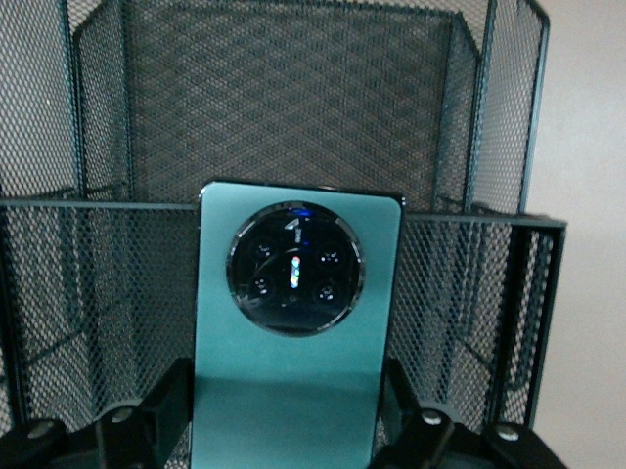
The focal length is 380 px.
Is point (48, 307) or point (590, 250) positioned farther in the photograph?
point (590, 250)

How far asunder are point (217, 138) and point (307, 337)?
0.200m

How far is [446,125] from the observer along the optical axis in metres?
0.287

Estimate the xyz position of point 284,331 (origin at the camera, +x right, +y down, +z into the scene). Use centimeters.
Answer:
(-1.1, 3.3, 13.2)

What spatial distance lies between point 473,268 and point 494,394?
0.070 m

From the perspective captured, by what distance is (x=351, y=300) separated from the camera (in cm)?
13.0

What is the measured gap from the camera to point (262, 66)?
27.7 cm

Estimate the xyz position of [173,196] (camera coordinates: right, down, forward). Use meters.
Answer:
(-0.110, -0.030, 0.292)

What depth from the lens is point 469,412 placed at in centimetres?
22.4

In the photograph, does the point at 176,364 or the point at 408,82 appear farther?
the point at 408,82

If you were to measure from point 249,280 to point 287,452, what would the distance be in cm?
6.9

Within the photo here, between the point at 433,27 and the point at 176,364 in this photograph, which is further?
the point at 433,27

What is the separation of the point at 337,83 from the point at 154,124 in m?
0.141

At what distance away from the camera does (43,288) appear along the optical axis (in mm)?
196

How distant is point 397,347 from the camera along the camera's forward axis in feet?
1.046

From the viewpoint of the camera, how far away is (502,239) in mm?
190

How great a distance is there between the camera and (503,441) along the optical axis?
98 mm

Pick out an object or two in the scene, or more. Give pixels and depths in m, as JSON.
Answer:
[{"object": "green phone", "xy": [294, 333], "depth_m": 0.132}]
